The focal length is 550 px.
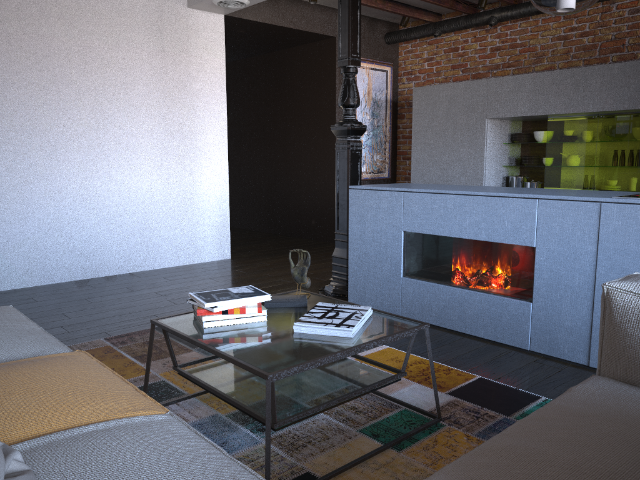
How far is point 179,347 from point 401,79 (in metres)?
5.25

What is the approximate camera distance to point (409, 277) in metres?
3.53

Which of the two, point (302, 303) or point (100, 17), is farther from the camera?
point (100, 17)

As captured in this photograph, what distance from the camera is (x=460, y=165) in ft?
19.1

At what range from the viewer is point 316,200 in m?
6.95

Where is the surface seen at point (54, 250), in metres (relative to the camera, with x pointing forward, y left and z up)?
(4.60, 2.21, -0.06)

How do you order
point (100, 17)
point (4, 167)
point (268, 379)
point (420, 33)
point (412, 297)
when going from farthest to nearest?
point (420, 33) → point (100, 17) → point (4, 167) → point (412, 297) → point (268, 379)

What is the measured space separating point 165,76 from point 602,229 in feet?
13.0

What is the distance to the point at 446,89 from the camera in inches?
230

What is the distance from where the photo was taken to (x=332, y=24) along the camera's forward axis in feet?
20.8

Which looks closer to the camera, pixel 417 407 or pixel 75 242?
pixel 417 407

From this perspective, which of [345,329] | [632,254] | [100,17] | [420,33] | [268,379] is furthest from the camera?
[420,33]

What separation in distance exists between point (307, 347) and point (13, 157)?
3567 mm

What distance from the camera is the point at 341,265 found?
418 centimetres

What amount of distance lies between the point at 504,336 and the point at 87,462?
7.98 feet

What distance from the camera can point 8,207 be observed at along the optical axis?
4334 millimetres

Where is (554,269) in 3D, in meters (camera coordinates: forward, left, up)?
(2.80, -1.19, -0.13)

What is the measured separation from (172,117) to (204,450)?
4.39m

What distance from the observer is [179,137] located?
524cm

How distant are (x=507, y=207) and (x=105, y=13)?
146 inches

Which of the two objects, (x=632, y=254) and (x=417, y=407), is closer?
(x=417, y=407)

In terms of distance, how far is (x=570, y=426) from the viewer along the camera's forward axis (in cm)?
134

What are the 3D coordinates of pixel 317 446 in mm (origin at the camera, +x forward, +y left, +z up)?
(1977, 10, -724)
